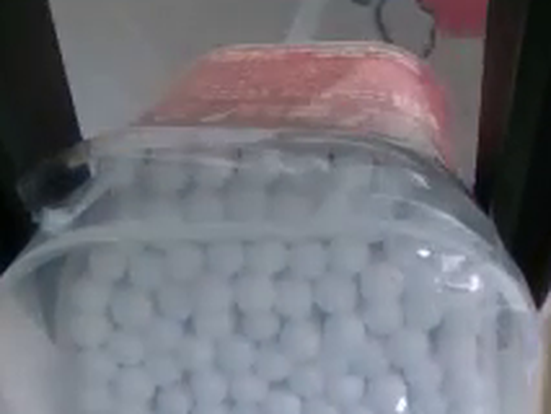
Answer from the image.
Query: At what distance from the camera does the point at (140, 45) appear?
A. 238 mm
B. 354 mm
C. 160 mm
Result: B
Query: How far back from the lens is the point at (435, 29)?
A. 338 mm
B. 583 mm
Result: A
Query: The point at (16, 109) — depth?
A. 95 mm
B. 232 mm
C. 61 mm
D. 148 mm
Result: A
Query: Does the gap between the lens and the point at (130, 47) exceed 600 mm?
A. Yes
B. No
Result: B
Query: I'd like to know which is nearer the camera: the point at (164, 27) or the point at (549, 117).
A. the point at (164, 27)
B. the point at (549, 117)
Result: B
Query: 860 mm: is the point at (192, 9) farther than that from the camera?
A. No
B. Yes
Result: A
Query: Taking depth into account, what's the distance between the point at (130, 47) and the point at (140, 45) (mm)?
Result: 4 mm
